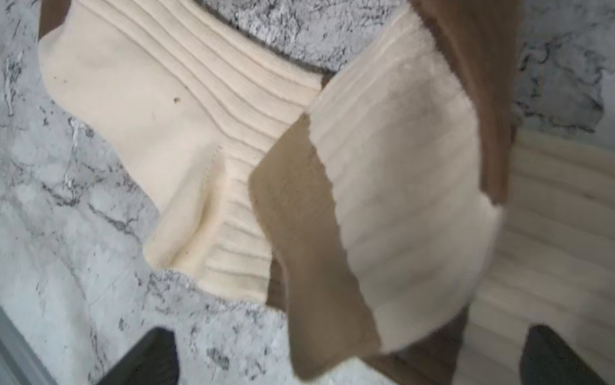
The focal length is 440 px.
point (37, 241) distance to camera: 25 cm
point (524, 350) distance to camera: 10 cm
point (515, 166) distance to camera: 12 cm
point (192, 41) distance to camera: 18 cm
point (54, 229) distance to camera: 24 cm
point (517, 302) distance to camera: 12 cm
